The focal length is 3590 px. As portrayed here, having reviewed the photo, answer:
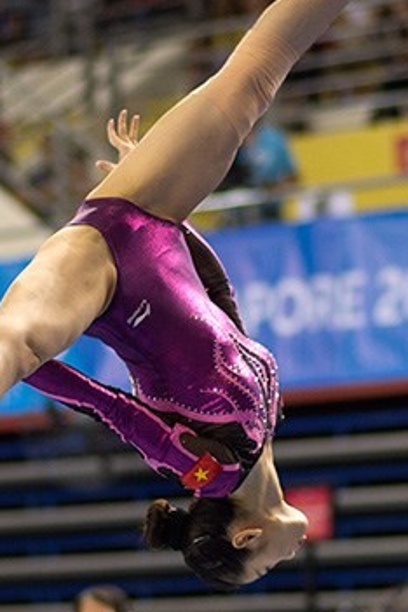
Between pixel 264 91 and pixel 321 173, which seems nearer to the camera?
pixel 264 91

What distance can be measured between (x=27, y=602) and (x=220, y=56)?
136 inches

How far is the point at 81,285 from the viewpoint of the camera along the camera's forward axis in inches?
267

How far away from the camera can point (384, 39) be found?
2118 cm

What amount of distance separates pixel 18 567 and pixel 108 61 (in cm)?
306

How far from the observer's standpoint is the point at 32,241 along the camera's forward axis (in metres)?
19.6

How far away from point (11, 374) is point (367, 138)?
13492 millimetres

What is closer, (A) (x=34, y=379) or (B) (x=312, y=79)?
(A) (x=34, y=379)

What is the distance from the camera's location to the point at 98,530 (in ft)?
69.4

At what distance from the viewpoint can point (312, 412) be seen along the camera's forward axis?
2034cm

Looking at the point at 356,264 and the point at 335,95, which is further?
the point at 335,95

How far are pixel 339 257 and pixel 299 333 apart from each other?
440 millimetres

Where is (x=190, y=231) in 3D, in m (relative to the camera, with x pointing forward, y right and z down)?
(7.57, -0.03, -0.16)

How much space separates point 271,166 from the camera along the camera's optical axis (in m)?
18.4

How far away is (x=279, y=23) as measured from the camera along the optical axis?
7530mm

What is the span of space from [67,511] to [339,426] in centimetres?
213

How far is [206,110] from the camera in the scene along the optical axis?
7322 mm

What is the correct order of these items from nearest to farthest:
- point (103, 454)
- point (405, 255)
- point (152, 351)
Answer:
point (152, 351)
point (405, 255)
point (103, 454)

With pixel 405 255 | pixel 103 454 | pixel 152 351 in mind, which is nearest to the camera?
pixel 152 351

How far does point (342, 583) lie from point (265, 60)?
12.2 metres

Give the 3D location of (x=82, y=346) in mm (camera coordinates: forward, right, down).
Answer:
(17569, -593, 196)

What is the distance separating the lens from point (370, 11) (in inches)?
833

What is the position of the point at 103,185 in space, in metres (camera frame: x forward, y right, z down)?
(7.25, -0.20, -0.24)
